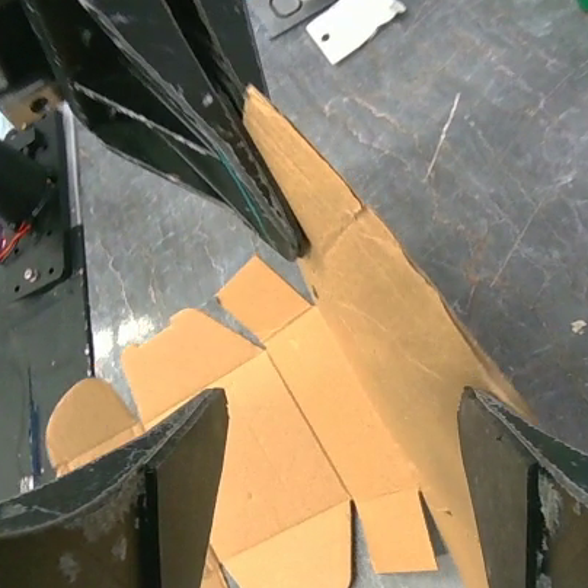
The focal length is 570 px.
In this image, is the box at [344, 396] less than 0.1 metres from the tips of the fingers? Format: JSON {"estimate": false}
